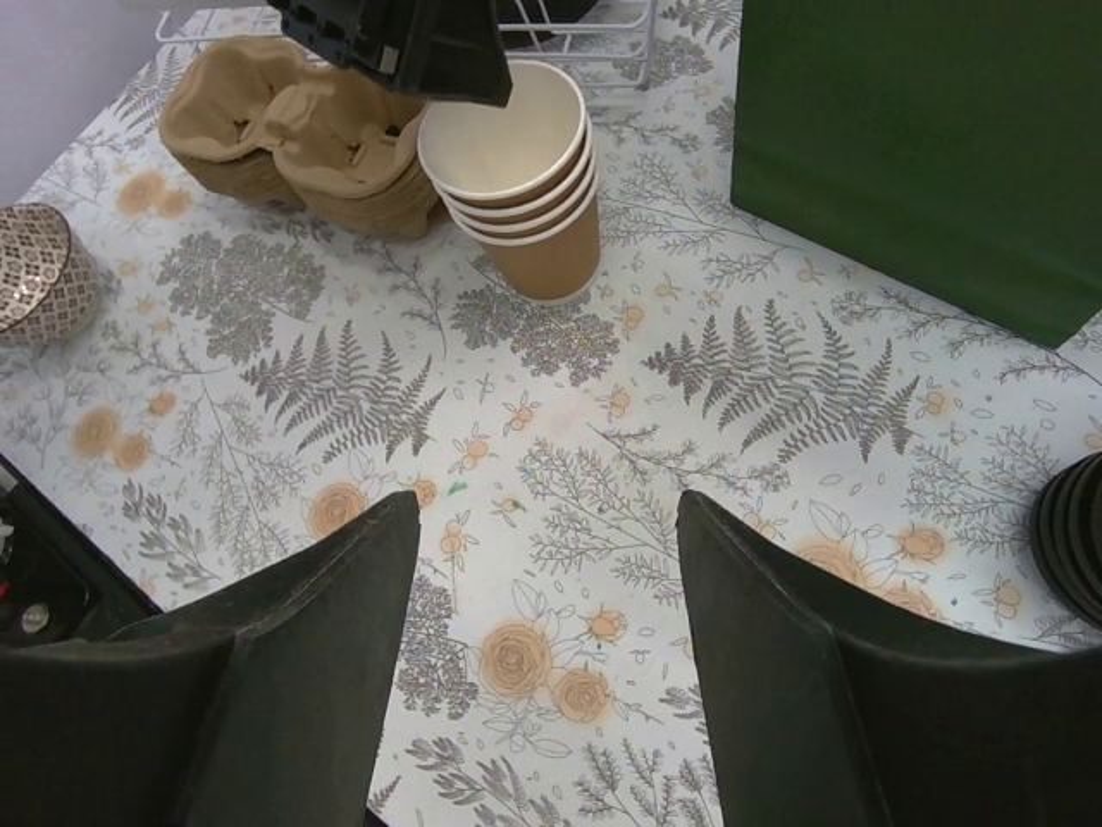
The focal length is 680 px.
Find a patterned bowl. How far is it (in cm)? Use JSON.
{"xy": [47, 271], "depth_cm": 48.4}
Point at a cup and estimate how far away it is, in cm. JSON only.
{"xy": [488, 155], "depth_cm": 37.7}
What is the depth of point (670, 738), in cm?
34.6
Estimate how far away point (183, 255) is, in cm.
53.8
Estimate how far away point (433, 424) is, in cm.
43.8
